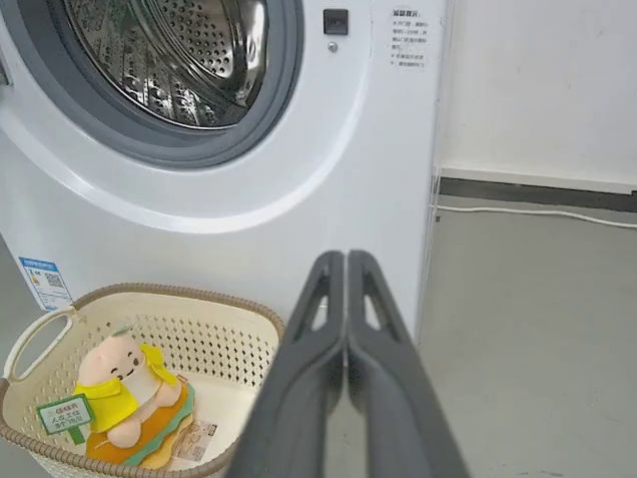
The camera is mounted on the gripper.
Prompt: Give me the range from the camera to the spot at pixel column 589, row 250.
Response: 91.5 centimetres.

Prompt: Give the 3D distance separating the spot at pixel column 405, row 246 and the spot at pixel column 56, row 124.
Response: About 44.3 centimetres.

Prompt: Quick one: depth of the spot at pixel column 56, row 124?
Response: It's roughly 62.0 centimetres from the lens.

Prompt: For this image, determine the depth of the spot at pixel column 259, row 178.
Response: 57.1 centimetres from the camera.

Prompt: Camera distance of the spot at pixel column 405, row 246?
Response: Somewhere near 54.7 centimetres.

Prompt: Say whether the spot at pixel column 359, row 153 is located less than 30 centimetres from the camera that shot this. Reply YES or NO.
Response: NO.

